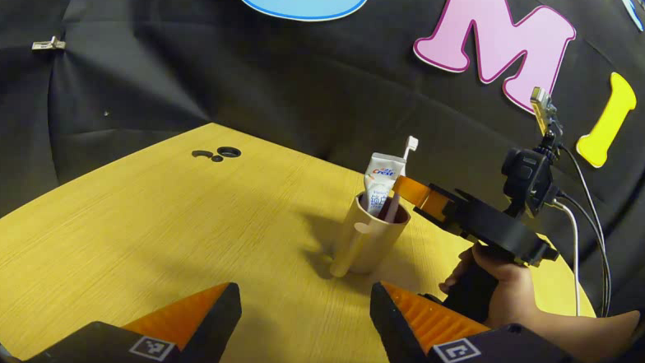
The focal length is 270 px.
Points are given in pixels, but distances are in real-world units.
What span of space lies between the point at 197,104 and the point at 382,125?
0.465m

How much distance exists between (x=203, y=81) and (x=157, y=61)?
5.86 inches

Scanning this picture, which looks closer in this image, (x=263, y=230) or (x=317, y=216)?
(x=263, y=230)

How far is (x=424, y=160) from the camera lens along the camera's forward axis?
0.565 meters

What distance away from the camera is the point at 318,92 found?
20.87 inches

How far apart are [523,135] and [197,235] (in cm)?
65.9

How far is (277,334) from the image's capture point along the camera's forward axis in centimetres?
21.3

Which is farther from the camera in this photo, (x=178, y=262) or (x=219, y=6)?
(x=219, y=6)

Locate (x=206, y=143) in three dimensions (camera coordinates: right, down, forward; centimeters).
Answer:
(-24.7, -9.1, 51.7)

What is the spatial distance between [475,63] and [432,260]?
1.397 ft

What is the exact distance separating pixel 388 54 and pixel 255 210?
0.405m

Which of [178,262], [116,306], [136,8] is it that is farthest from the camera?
[136,8]

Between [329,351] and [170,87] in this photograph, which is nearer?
[329,351]

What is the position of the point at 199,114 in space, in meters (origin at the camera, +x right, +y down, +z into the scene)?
(-0.324, -0.199, 0.621)

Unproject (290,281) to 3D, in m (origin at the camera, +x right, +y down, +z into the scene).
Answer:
(-0.035, 0.131, 0.281)

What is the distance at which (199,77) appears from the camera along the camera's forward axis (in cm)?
55.2

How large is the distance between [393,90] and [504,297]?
1.497 feet

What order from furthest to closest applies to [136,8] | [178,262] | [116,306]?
[136,8]
[178,262]
[116,306]

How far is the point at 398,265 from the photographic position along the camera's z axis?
36.0cm

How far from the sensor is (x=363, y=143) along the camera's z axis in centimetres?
57.8

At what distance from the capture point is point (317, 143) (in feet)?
1.994

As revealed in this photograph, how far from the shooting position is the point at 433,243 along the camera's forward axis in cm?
43.6

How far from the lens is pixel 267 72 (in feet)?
1.719
